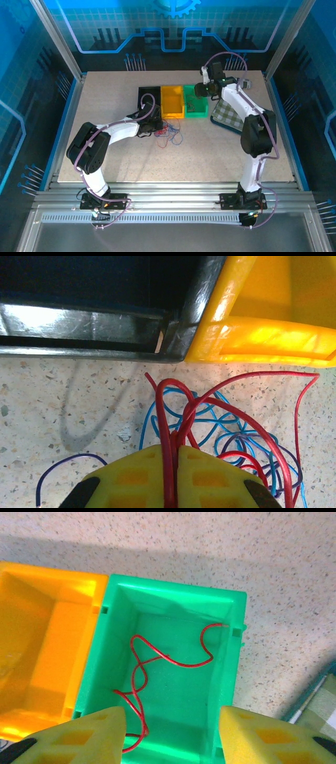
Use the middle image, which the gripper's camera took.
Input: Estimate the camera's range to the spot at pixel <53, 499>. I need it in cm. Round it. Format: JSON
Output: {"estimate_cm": 11}
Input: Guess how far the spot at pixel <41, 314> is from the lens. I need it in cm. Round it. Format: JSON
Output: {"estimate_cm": 8}
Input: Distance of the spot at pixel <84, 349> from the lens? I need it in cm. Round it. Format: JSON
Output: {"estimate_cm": 9}
